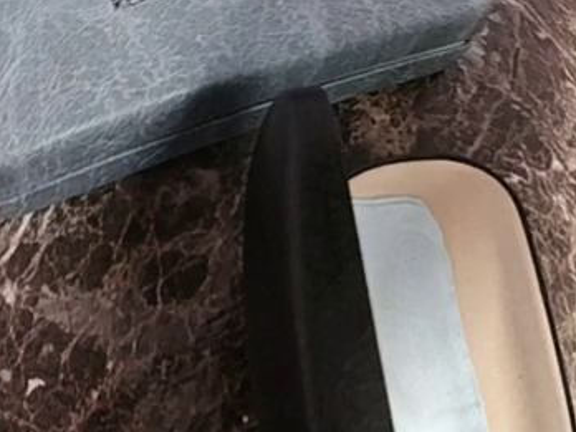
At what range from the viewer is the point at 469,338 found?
152mm

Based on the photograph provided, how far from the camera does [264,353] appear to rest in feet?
0.297

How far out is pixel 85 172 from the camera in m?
0.139

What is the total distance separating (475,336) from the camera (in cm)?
15.2

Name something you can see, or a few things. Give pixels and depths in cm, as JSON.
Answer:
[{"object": "blue-grey case", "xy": [207, 19], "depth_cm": 13.8}, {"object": "marble table", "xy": [50, 383], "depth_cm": 13.6}, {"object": "raised lid", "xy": [315, 333], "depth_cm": 8.2}]

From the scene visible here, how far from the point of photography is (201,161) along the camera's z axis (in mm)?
163

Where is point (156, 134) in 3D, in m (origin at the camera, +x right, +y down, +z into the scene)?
(-0.033, -0.020, 0.139)

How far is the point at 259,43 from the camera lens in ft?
0.452

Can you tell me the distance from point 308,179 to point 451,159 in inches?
3.52

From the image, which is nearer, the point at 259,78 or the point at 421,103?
the point at 259,78

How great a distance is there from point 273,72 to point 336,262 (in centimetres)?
6.9

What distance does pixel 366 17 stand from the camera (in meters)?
0.147

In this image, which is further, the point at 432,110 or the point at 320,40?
the point at 432,110

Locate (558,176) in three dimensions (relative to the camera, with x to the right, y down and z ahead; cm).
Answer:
(9.6, -1.5, 18.6)

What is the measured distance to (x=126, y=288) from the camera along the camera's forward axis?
148 millimetres

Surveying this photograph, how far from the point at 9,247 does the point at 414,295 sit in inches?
4.44

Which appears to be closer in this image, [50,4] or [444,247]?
[50,4]

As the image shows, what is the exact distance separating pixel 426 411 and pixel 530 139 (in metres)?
0.105
